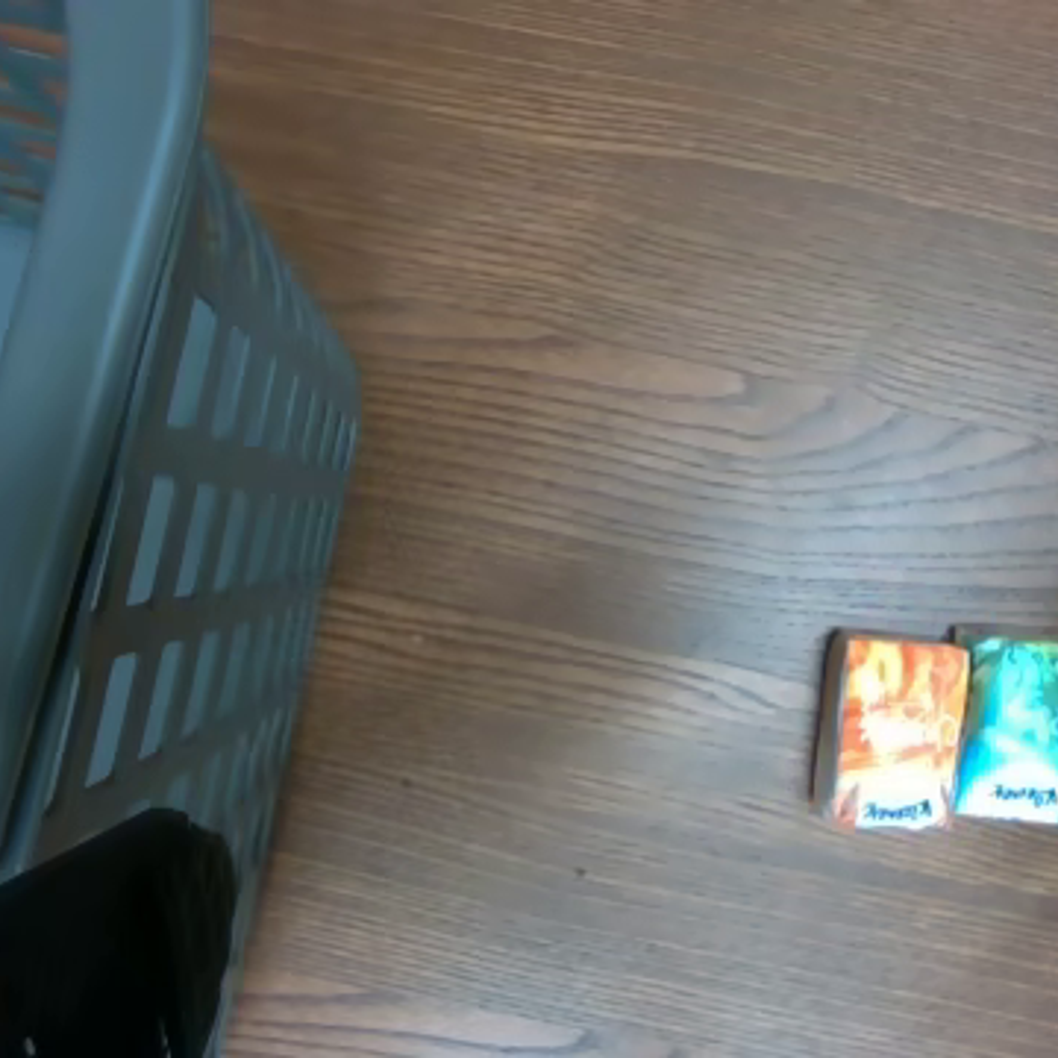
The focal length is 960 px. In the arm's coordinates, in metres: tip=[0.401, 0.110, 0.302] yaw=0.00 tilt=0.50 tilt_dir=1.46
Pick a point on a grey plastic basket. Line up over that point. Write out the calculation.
Grey plastic basket: at (42, 368)
Spot straight below the gripper: (624, 643)
Offset right in the picture ≈ -0.075 m
Offset up in the picture ≈ 0.054 m
Picture right, in the arm's axes = (cos(yaw), sin(yaw)) = (cos(0.00), sin(0.00)) = (1.000, 0.000)
Picture up, in the arm's axes = (-sin(yaw), cos(yaw)) = (0.000, 1.000)
Move = offset right * picture right + offset up * picture up = -0.075 * (1.000, 0.000) + 0.054 * (0.000, 1.000) = (-0.075, 0.054) m
Goal = tip + move = (0.401, 0.110) + (-0.075, 0.054) = (0.326, 0.164) m
Distance to move = sqrt((-0.075)^2 + 0.054^2) = 0.092 m
Lined up before the move (within 0.02 m)? 0.092 >= 0.02, so no
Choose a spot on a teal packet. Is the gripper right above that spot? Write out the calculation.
Teal packet: at (1024, 739)
Spot straight below the gripper: (624, 643)
Offset right in the picture ≈ 0.158 m
Offset up in the picture ≈ -0.034 m
Picture right, in the arm's axes = (cos(yaw), sin(yaw)) = (cos(0.00), sin(0.00)) = (1.000, 0.000)
Picture up, in the arm's axes = (-sin(yaw), cos(yaw)) = (0.000, 1.000)
Move = offset right * picture right + offset up * picture up = 0.158 * (1.000, 0.000) + (-0.034) * (0.000, 1.000) = (0.158, -0.034) m
Goal = tip + move = (0.401, 0.110) + (0.158, -0.034) = (0.559, 0.076) m
Distance to move = sqrt(0.158^2 + (-0.034)^2) = 0.162 m
Lined up (within 0.02 m)? 0.162 >= 0.02, so no
